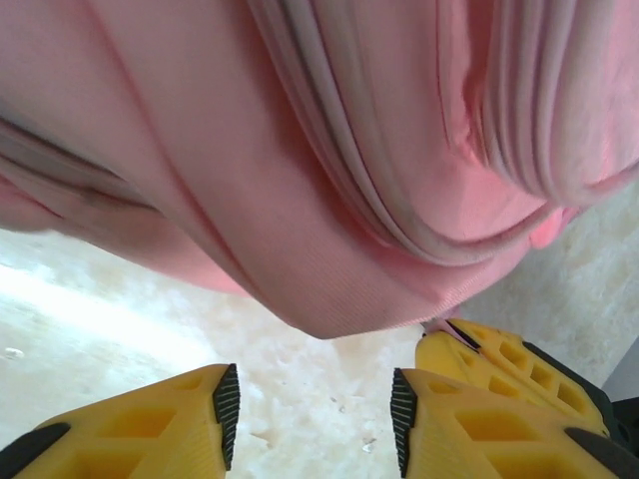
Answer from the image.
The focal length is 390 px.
Along the optical axis, the spot at (405, 350) lies beyond the spot at (53, 246) by 14.9cm.
In this photo, of the spot at (634, 222) and the spot at (39, 296), the one closer to the camera is the spot at (39, 296).
Out of the spot at (586, 383) and the spot at (534, 321), the one further from the camera is the spot at (534, 321).
The distance separating the spot at (24, 406) and the spot at (405, 350) is roughly 23.9cm.
The camera depth at the spot at (24, 406) is 17.0cm.
